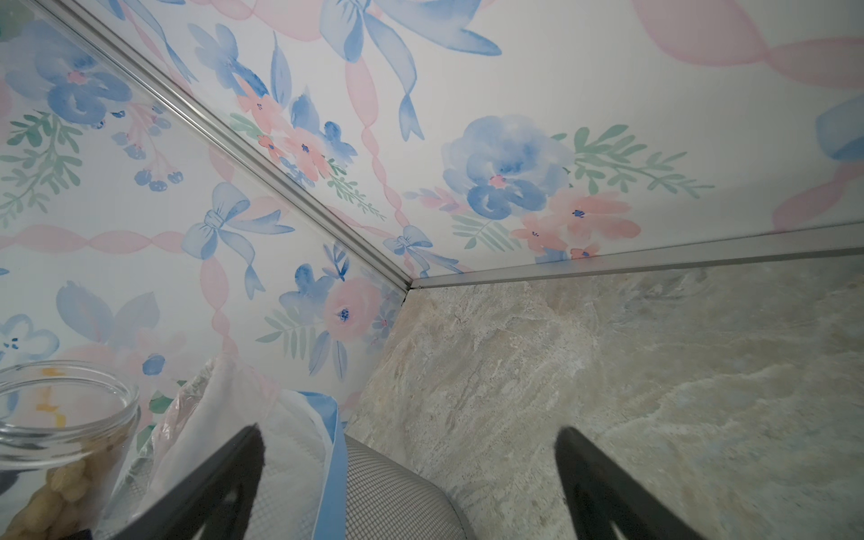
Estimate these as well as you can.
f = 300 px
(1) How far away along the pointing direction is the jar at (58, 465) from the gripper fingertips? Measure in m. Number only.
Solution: 0.050
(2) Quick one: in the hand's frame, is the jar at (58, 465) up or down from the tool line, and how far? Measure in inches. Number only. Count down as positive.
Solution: 3.7
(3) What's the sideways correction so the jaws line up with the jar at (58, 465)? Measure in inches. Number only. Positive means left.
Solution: 8.5
